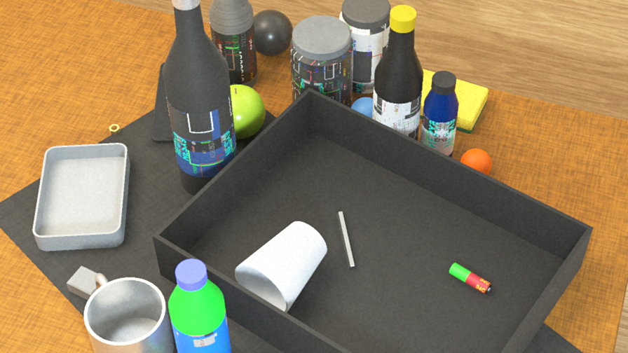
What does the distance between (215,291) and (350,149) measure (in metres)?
0.38

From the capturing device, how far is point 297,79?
1.32 metres

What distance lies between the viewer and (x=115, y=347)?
104.3 cm

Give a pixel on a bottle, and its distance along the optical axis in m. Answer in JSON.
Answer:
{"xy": [198, 312], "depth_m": 0.993}

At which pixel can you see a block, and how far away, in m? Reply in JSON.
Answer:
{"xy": [83, 283], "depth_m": 1.165}

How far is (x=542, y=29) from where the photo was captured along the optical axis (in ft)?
5.26

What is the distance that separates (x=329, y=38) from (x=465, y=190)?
0.855ft

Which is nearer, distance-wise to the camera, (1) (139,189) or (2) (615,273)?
(2) (615,273)

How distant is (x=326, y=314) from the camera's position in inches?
45.29

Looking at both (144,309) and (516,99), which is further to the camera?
(516,99)

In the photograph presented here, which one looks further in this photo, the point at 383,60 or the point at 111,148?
the point at 111,148

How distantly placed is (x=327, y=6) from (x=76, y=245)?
0.71 m

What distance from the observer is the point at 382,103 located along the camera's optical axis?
1.23 meters

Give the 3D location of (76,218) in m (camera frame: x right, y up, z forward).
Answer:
(-0.295, -0.052, 1.250)

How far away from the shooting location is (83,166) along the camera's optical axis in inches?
51.51

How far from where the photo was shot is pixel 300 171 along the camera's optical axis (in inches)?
51.07

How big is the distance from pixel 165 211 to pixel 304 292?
217mm

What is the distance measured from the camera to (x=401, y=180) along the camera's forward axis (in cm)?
128.6

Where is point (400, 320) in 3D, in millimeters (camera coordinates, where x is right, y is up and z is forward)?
(99, -164, 1144)

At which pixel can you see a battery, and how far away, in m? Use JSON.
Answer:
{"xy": [470, 278], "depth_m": 1.166}
